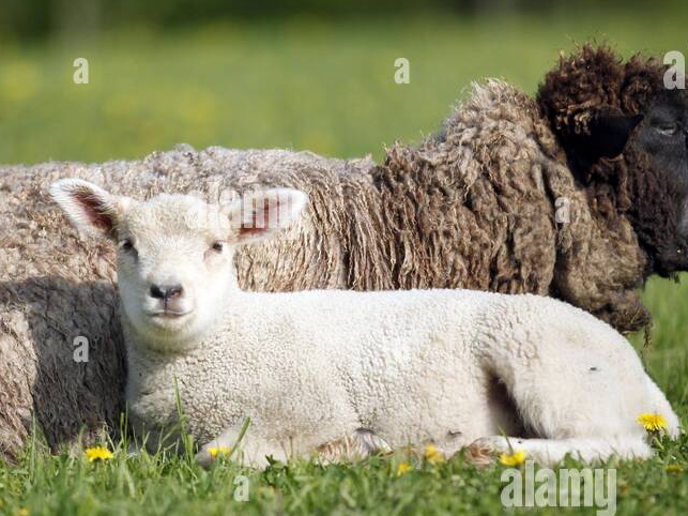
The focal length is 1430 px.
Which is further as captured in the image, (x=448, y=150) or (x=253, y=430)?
(x=448, y=150)

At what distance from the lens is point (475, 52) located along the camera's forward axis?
64.2 ft

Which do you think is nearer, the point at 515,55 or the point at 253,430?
the point at 253,430

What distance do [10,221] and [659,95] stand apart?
2895 mm

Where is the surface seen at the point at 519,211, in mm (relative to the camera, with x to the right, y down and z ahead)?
(760, -202, 6289)

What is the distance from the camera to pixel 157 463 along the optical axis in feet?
17.7

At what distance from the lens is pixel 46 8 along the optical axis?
41442mm

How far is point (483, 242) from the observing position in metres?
6.33

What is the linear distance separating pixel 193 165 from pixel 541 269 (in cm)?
162

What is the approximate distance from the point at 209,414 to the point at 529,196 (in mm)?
1785

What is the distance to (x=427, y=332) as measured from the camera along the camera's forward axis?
5449 millimetres

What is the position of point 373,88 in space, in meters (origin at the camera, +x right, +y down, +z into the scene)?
(0.36, -2.05, 17.37)

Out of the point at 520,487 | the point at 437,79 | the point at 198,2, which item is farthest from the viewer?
the point at 198,2

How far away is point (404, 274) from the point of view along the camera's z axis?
6.36 m

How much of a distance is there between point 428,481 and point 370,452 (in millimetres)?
445

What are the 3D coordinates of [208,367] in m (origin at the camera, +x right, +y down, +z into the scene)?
(-0.52, 0.42, 5.49)

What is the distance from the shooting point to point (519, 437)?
5.52m

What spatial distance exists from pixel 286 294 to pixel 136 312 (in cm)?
70

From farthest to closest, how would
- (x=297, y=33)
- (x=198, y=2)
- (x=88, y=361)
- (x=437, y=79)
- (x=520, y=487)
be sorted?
(x=198, y=2), (x=297, y=33), (x=437, y=79), (x=88, y=361), (x=520, y=487)

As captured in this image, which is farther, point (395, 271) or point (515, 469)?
point (395, 271)

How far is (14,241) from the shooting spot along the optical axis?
19.9ft

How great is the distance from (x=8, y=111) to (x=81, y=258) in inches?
385

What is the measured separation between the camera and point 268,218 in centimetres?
555
